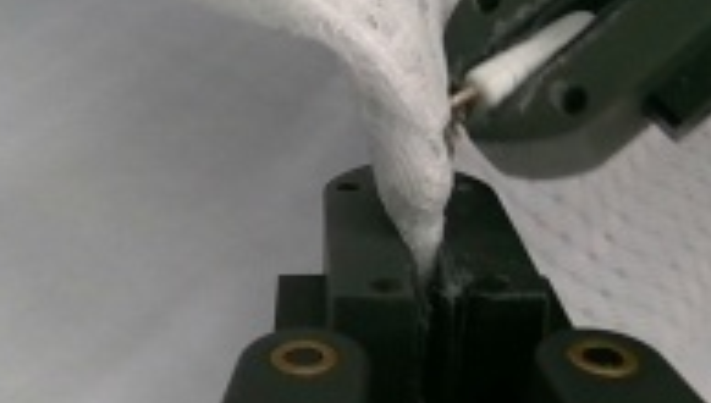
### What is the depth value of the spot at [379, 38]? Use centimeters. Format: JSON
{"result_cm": 8.1}

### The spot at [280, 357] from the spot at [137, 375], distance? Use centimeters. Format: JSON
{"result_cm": 5.5}

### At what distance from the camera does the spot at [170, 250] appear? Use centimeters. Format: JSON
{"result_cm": 12.8}

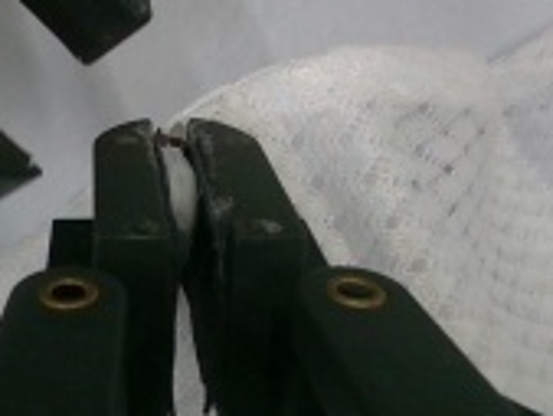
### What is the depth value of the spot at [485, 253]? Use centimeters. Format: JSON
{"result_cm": 15.5}

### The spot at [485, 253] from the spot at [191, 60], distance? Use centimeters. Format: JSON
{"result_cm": 8.5}

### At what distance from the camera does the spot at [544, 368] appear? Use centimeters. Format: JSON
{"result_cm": 14.9}

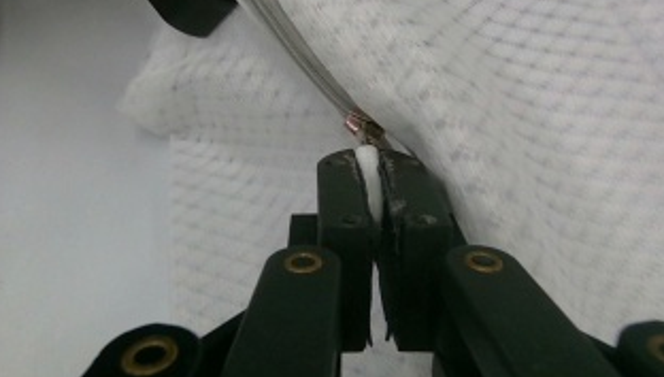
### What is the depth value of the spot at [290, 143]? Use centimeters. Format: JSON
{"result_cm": 15.0}

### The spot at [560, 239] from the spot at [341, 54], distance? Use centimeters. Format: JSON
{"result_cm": 6.3}

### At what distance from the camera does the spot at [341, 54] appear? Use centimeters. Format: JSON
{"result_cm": 9.1}

